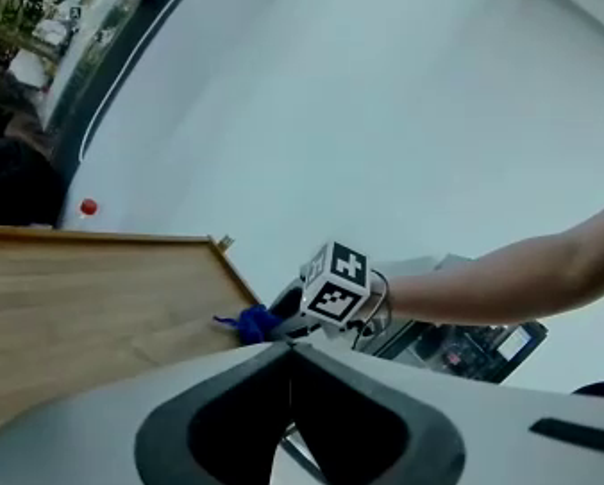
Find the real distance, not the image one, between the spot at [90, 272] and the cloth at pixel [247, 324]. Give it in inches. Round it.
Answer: ~9 inches
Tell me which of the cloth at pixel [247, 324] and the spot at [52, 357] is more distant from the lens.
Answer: the cloth at pixel [247, 324]
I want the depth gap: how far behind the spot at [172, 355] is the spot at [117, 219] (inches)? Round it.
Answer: ~6 inches
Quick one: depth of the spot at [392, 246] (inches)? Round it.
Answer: ~49 inches
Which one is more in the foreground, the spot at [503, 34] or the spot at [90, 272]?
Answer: the spot at [90, 272]
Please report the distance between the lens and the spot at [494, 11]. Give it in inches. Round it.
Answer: ~39 inches
